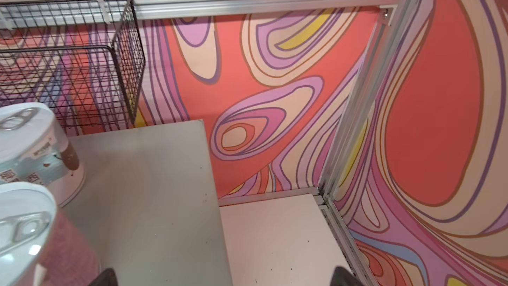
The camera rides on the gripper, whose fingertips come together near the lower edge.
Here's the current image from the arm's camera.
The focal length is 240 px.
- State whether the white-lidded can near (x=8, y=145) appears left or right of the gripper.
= left
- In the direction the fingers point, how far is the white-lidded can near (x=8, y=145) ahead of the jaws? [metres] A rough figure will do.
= 0.09
